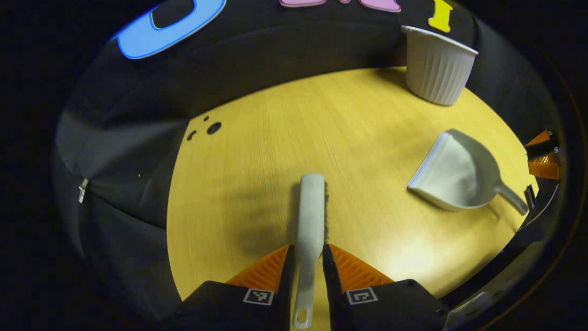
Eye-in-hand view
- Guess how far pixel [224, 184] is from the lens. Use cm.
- 33.3cm.
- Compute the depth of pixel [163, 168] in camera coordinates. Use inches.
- 18.3in.
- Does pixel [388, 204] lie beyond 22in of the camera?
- No.
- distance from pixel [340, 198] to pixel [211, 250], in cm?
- 26.1cm.
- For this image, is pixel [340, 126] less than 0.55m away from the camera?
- Yes.
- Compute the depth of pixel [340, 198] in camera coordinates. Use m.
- 0.260m.
